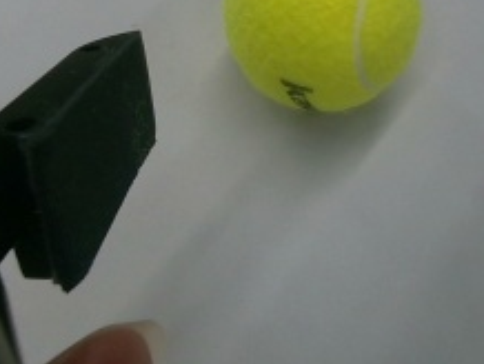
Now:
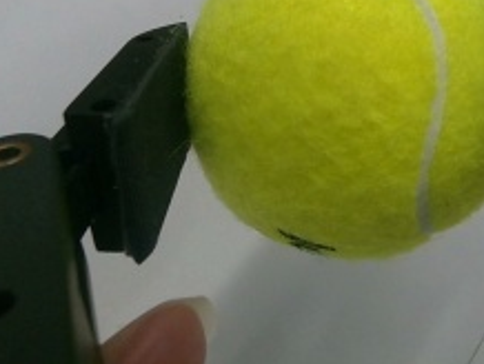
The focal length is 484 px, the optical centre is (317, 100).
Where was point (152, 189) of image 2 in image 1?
on the gripper
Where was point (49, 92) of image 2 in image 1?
out of view
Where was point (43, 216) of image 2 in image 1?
on the gripper
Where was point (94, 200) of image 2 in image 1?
on the gripper
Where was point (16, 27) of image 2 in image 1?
out of view
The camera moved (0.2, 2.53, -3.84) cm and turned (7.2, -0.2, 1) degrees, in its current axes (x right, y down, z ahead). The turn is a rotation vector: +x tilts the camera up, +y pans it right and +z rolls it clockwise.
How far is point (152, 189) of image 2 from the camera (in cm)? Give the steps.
In image 1: it moves with the camera, so can't triangulate
Depth by eye ≈ 8.5 cm
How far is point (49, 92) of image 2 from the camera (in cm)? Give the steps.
In image 1: out of view, so can't triangulate
Depth by eye ≈ 20.7 cm
